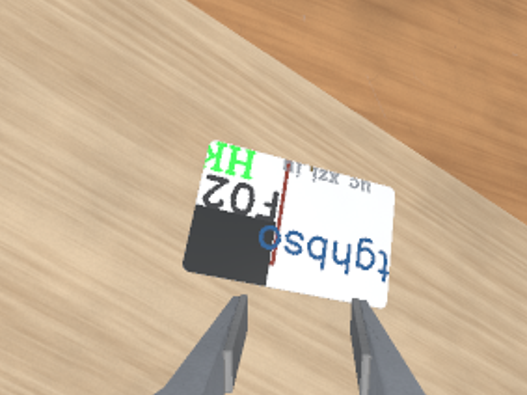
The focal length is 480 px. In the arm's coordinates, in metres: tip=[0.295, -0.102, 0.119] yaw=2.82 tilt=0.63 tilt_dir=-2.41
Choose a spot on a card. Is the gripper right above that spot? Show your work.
Card: pixel (291, 226)
Spot straight below the gripper: (253, 317)
Offset right in the image ≈ 0.013 m
Offset up in the image ≈ 0.037 m
Image right, in the arm's axes = (cos(yaw), sin(yaw)) = (cos(2.82), sin(2.82)) = (-0.949, 0.316)
Image up, in the arm's axes = (-sin(yaw), cos(yaw)) = (-0.316, -0.949)
Move = offset right * image right + offset up * image up = 0.013 * (-0.949, 0.316) + 0.037 * (-0.316, -0.949) = (-0.024, -0.031) m
Target = tip + move = (0.295, -0.102) + (-0.024, -0.031) = (0.271, -0.133) m
Length of the move = sqrt((-0.024)^2 + (-0.031)^2) = 0.039 m
Lined up (within 0.02 m)? 0.039 >= 0.02, so no
